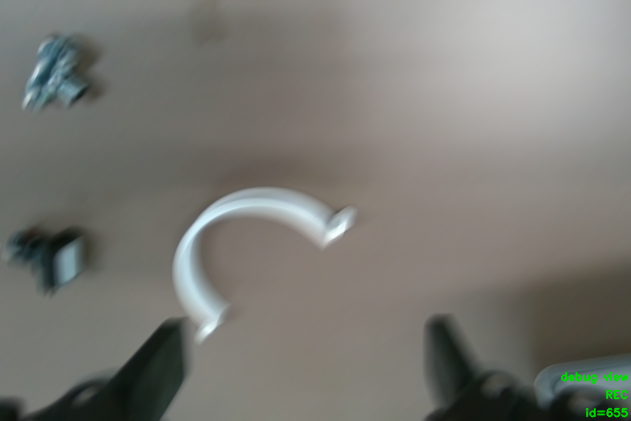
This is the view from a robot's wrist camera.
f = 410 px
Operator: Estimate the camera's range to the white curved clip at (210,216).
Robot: 35.4cm
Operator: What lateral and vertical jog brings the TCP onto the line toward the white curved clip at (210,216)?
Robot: 9.7cm to the left and 0.7cm up
